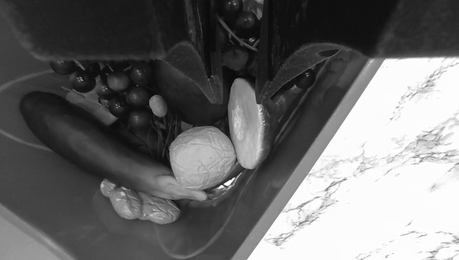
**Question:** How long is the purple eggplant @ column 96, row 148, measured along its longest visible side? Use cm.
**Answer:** 17.2

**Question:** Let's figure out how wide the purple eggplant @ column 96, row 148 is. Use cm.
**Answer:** 4.0

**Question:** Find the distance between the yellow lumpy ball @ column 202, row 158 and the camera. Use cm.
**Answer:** 20.1

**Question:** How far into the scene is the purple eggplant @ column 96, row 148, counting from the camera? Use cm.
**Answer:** 21.5

